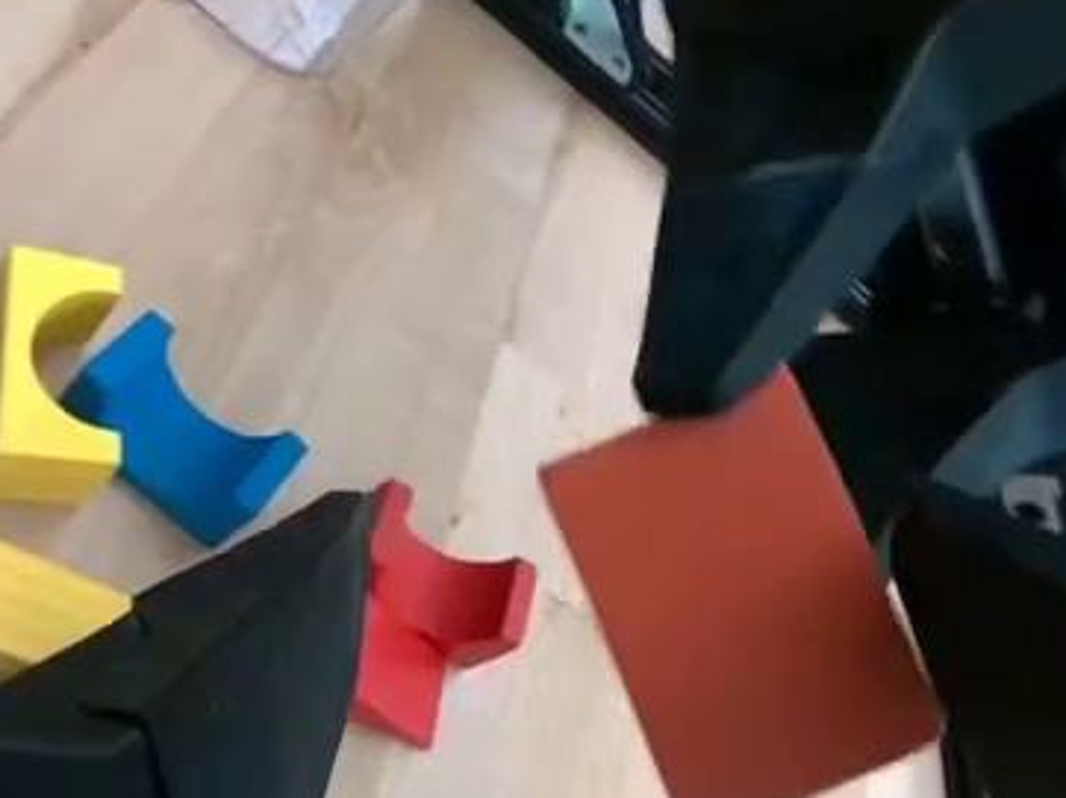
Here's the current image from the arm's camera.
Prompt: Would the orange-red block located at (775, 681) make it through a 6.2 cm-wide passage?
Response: yes

